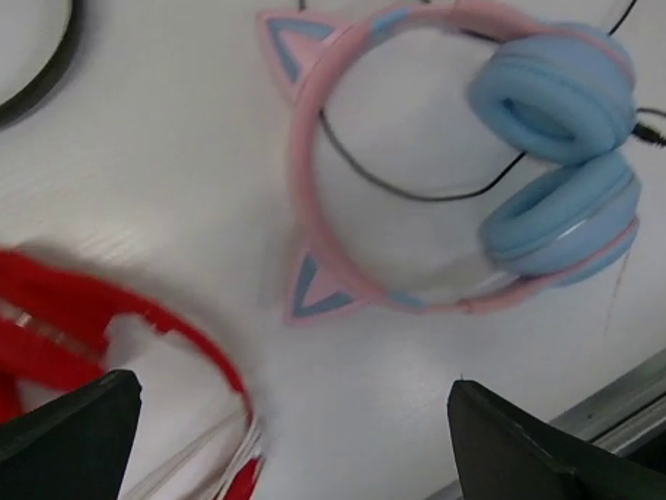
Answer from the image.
Query: How far is it, along the gripper's heading, from the fingertips to the cat ear at 295,37, in centimetres? A rough figure will do.
Result: approx. 23 cm
Query: The headphones at 554,91: left or right of the hand?
Result: right
Query: Is the cat ear at 295,37 on the gripper's line, within 3.3 cm? (Y/N)
Result: Y
Query: With 14 cm more along my pointing direction, would I still be short of the headphones at 554,91? (Y/N)
Result: Y
